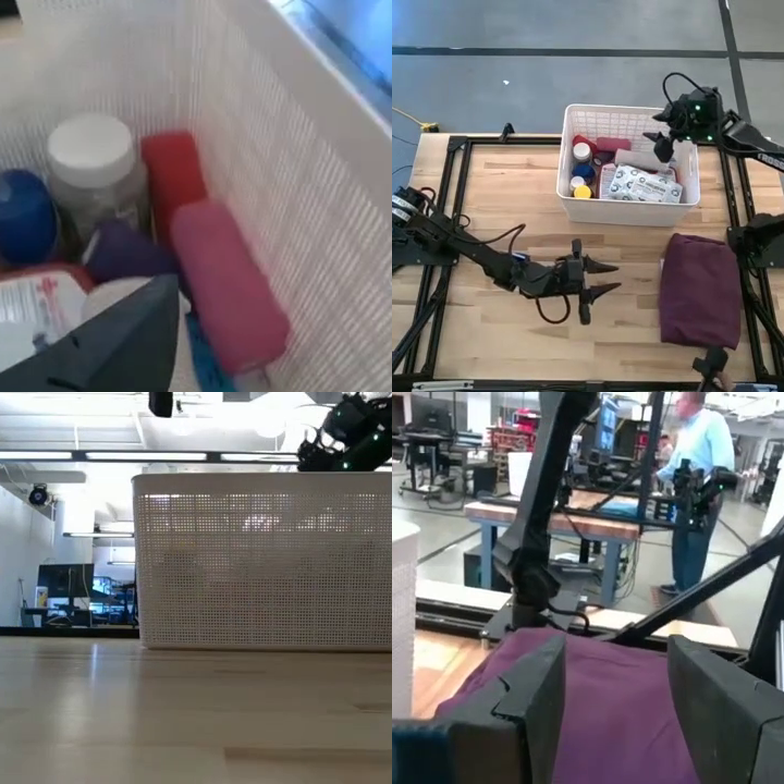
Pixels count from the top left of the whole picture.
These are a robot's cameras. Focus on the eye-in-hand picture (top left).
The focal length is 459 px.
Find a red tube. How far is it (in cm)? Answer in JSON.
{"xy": [171, 170], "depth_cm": 32.7}
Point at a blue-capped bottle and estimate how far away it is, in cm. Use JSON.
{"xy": [16, 213], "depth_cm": 27.4}
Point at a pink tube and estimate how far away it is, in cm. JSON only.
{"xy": [225, 290], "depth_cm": 26.0}
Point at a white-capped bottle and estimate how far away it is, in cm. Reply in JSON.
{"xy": [89, 149], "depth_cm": 28.5}
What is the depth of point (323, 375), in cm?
24.5
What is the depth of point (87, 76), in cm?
28.9
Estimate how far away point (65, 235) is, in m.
0.303
